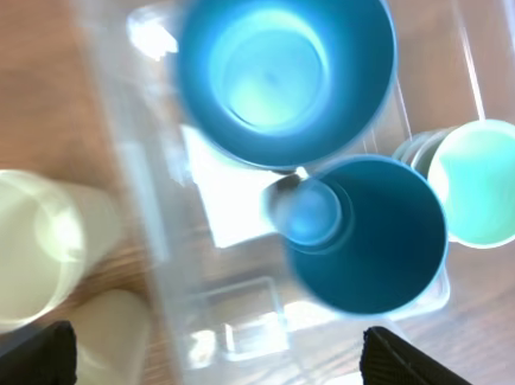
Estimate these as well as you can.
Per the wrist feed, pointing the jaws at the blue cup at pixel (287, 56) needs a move up.
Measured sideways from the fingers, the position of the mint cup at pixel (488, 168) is 19.1 centimetres to the right.
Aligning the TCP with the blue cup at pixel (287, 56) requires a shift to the right.
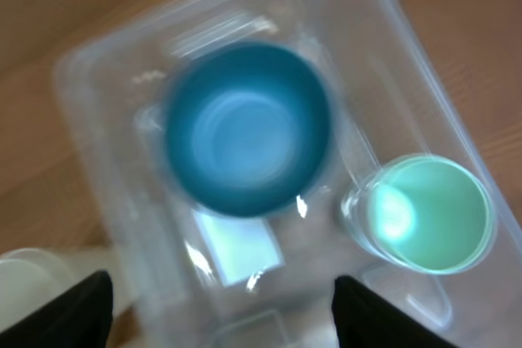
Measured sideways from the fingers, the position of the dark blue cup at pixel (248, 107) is 2.6 centimetres to the right.
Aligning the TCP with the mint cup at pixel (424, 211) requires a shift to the right.
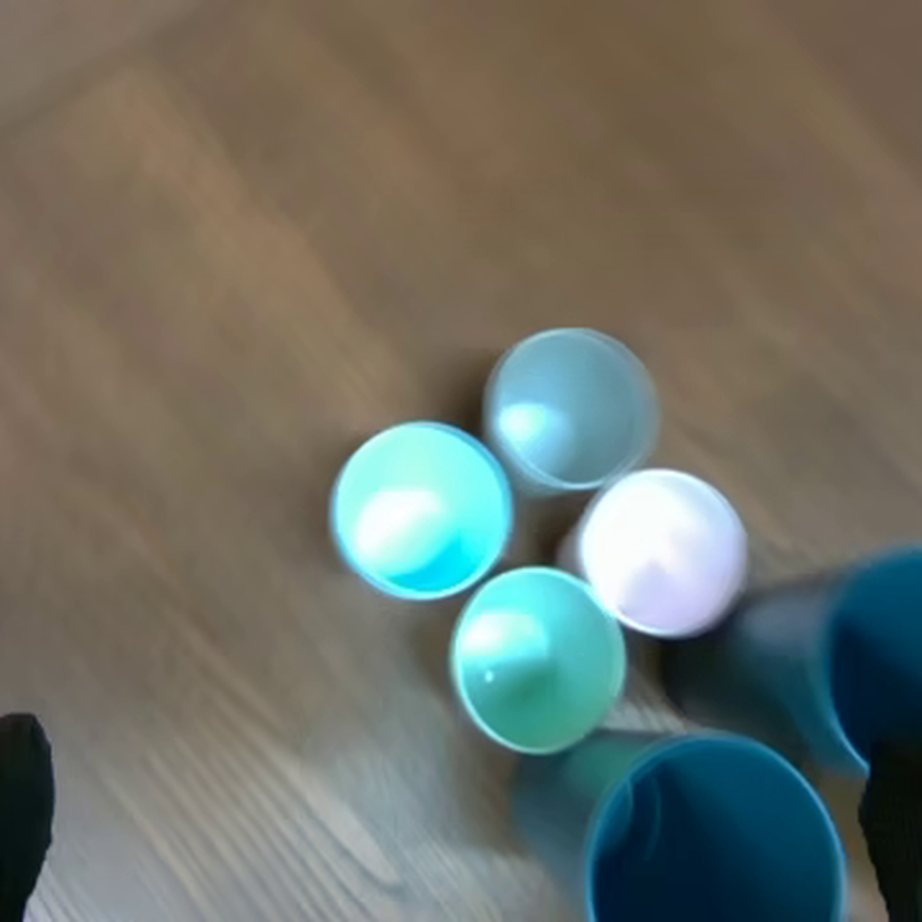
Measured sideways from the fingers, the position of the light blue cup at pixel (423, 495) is 2.1 centimetres to the left.
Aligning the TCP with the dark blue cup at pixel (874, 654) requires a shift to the right.
